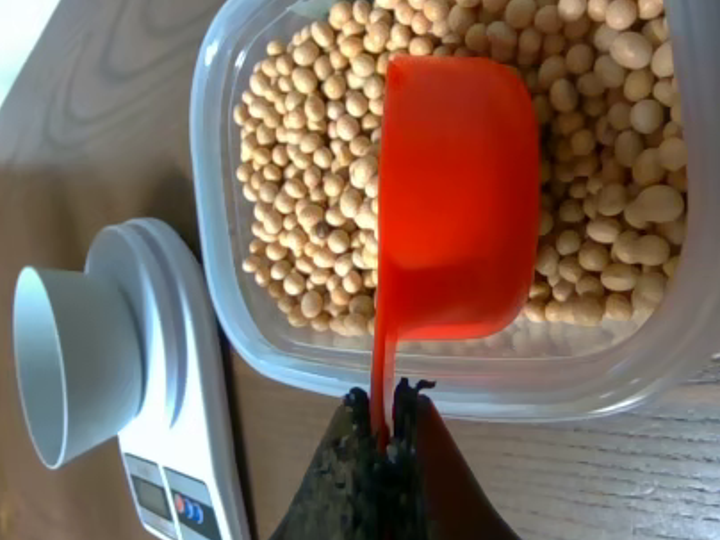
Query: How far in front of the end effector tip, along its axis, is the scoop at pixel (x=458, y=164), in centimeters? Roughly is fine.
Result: about 3 cm
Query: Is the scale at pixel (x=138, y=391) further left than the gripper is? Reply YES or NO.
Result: YES
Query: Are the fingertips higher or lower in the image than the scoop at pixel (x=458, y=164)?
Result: lower
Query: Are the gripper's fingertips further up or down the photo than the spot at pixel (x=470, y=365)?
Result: down
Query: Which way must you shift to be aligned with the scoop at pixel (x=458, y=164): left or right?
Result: right
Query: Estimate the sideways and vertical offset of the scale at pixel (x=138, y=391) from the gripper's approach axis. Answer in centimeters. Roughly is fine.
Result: 14 cm left, 15 cm down
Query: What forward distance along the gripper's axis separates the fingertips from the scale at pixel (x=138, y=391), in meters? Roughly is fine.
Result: about 0.20 m
